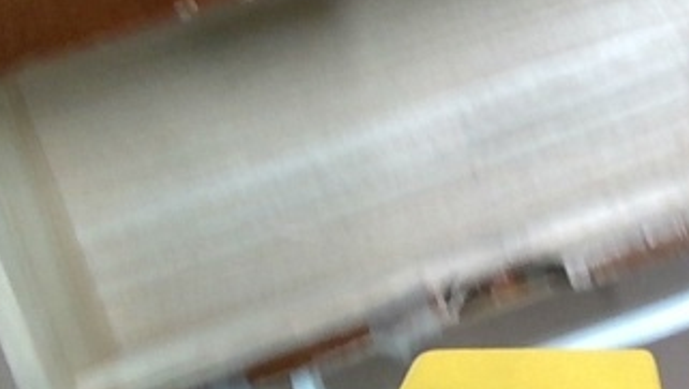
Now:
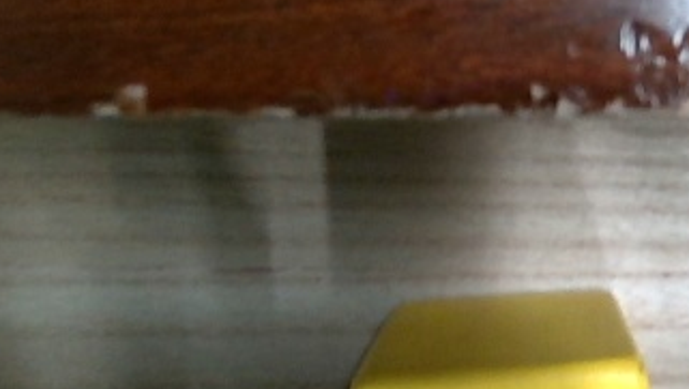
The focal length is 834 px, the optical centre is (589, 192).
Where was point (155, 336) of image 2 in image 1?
[227, 214]
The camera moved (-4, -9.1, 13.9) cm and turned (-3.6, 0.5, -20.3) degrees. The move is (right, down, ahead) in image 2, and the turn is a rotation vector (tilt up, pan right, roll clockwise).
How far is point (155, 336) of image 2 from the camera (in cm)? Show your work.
In image 1: (227, 214)
Lens distortion: small
Corrected for the turn = (227, 214) rotated by (3.6, -0.5, 20.3) degrees = (241, 33)
Parallax in y = 33 − 336 = -303 px
Pixels from centre = 33 − 192 = -159 px
Depth = (focal length × move down − pixels from centre × move ahead) ÷ parallax = (834 × (-9.1) − (-159) × 13.9) ÷ (-303) = (-7589.4 − (-2210.1)) ÷ (-303) = -5379.3 ÷ (-303) = 17.8 cm
